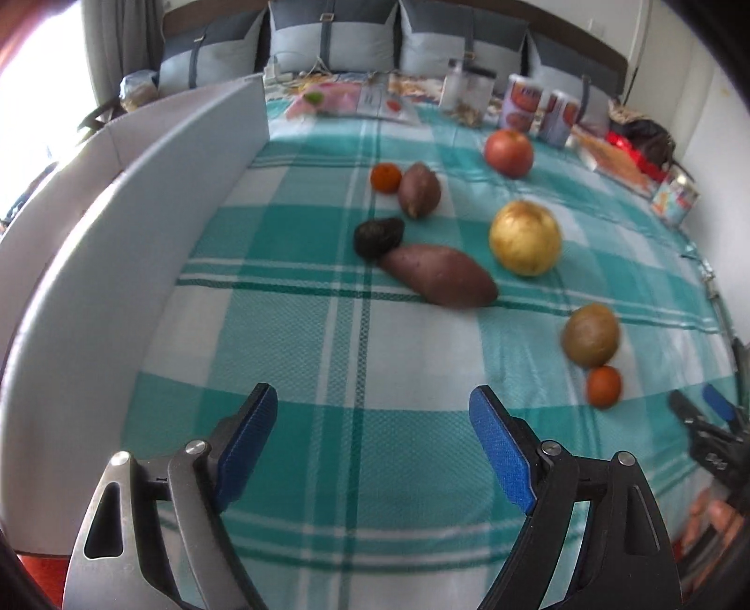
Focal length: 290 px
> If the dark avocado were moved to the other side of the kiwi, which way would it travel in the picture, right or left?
right
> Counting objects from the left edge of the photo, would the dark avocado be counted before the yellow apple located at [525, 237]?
yes
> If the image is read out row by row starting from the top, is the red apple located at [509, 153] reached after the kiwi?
no
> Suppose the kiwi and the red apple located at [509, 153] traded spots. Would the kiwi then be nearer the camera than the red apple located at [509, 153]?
no
